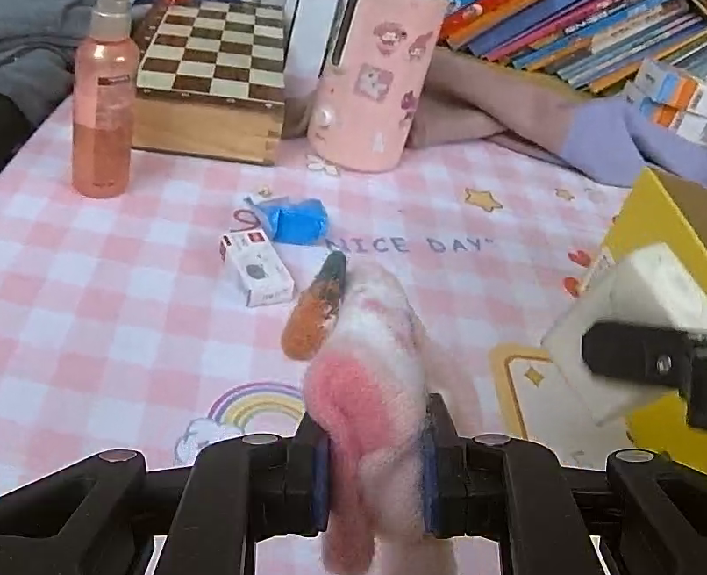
The pink spray bottle near column 107, row 84 — depth in inches?
15.4 inches

In terms of distance from the camera, does the spot at column 605, row 146 exceed the wooden chess box near column 214, row 77?
yes

Give me the range from the camera to the small white carton near column 257, row 268. Measure in inches.
16.1 inches

Figure out whether the fuzzy pink-and-white sock near column 371, row 375 or the blue packet near column 297, row 222 is nearer the camera.
the fuzzy pink-and-white sock

Please tell me the depth of the spot at column 2, row 478 as seen from the camera. Measure in inches.
10.7 inches

